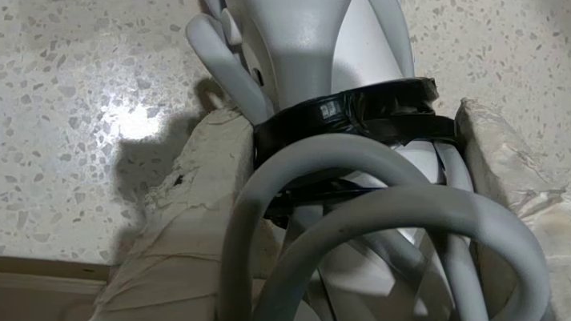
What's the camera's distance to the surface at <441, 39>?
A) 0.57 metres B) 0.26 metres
B)

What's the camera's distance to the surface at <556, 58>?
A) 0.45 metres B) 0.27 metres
B)

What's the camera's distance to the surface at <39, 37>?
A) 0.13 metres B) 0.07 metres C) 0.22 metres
C)

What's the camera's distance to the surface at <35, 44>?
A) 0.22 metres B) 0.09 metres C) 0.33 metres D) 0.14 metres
A)

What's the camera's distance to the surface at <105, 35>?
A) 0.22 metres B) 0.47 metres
A)

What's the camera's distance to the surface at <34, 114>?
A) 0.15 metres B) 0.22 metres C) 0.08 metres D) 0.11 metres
B)

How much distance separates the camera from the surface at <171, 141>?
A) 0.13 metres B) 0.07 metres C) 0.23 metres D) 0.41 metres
C)

